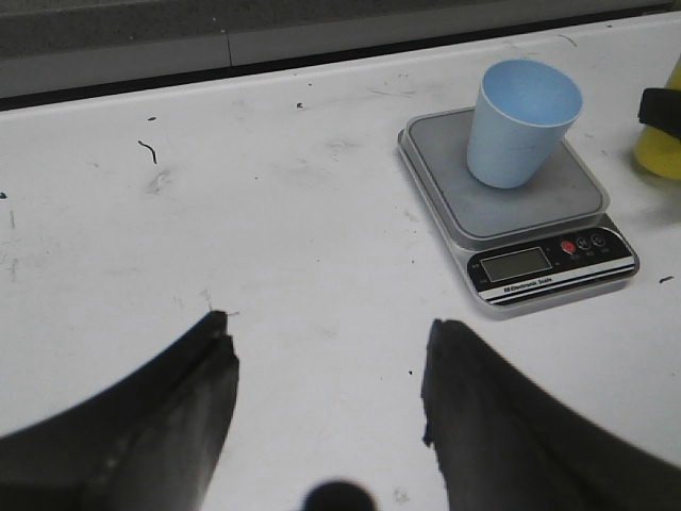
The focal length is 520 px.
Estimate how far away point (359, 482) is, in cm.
33.6
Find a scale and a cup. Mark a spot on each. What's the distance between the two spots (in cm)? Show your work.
Scale: at (535, 245), depth ≈ 42.6 cm
Cup: at (528, 103), depth ≈ 42.8 cm
Difference across the image ≈ 11.5 cm
Depth difference = 42.8 − 42.6 = 0.2 cm
Straight-line distance = √(difference across the image² + depth difference²) = √(11.5² + 0.2²) = 11.5 cm
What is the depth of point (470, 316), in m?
0.410
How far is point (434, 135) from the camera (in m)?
0.474
